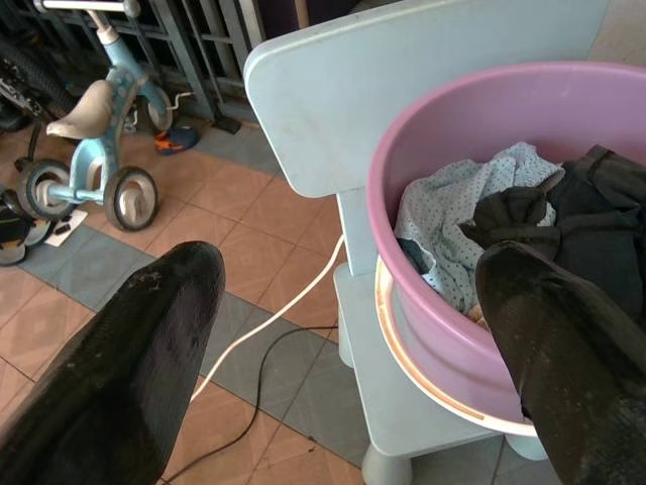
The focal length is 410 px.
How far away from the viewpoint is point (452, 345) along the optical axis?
26.4 cm

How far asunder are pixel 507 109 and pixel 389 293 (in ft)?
0.732

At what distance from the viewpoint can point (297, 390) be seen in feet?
2.763

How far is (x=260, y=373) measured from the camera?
86.8 cm

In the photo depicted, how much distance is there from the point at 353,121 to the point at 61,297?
3.122 ft

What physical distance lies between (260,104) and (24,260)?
40.89 inches

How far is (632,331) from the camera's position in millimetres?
62

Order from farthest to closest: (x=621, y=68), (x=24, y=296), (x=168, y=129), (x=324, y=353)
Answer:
(x=168, y=129), (x=24, y=296), (x=324, y=353), (x=621, y=68)

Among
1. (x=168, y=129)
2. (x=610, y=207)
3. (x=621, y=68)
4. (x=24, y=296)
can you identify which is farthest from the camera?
(x=168, y=129)

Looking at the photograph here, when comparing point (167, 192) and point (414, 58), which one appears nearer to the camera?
point (414, 58)

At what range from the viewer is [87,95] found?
1053 millimetres

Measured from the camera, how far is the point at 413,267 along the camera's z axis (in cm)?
28.8

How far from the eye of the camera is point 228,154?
3.946 ft

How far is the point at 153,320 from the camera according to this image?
0.064 meters

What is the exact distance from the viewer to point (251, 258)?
101.0 centimetres

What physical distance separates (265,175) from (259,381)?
559mm

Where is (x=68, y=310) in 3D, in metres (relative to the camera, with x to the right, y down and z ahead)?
(-0.641, 0.170, 0.999)

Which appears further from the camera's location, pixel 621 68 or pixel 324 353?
pixel 324 353

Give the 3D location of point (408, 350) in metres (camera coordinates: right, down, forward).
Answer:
(0.071, 0.095, 0.356)

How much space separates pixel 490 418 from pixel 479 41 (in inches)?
13.48

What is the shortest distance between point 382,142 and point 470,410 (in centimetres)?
22.2

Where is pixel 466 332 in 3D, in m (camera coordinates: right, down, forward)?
(0.083, 0.054, 0.242)

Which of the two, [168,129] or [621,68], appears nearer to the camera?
[621,68]
